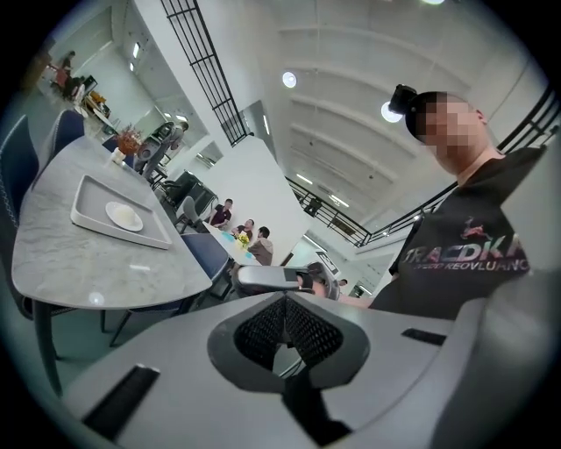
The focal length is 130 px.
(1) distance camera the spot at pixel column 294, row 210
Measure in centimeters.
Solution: The depth is 327.0 cm.
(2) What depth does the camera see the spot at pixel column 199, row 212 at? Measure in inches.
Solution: I'd say 121.2 in.
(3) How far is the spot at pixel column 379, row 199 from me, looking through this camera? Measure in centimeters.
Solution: 487.0 cm or so.
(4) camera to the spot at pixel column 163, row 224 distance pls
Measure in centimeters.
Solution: I'd estimate 54.2 cm.
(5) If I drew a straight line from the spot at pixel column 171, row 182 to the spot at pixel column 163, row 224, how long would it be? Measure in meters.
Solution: About 2.847 m apart.
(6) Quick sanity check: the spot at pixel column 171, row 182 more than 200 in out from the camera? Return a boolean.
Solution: false
